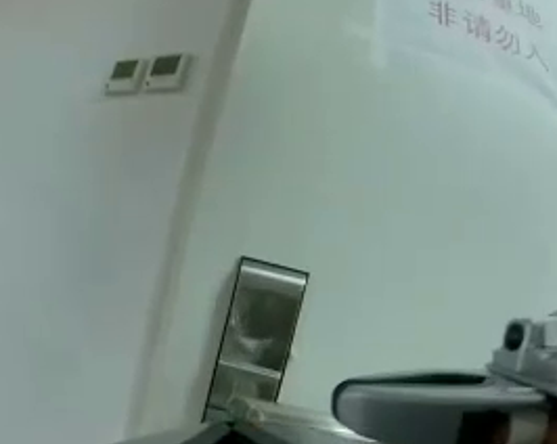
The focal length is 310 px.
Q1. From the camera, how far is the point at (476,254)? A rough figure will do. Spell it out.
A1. eleven inches

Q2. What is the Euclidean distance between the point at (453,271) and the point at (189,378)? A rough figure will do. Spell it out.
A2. ten inches

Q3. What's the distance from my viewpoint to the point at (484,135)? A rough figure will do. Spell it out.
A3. twelve inches

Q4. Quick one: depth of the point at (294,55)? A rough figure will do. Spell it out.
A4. twelve inches

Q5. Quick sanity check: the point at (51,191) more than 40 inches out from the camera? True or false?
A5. false

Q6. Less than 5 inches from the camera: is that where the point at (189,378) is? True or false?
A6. false

